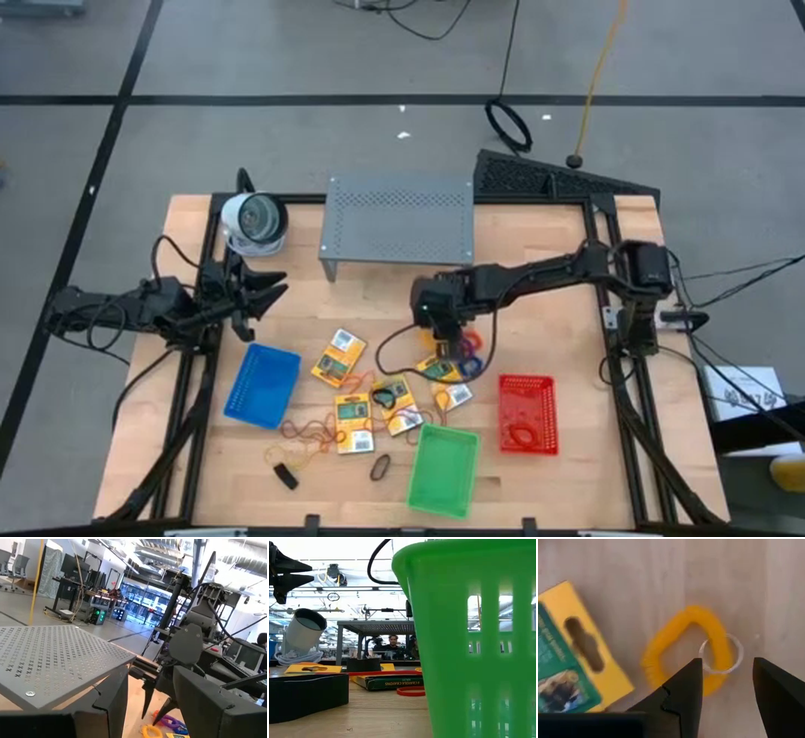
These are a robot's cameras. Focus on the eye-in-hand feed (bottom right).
left or right the yellow-orange crayon box at (552,665): Left
axial distance tip to the yellow-orange crayon box at (552,665): 0.6 cm
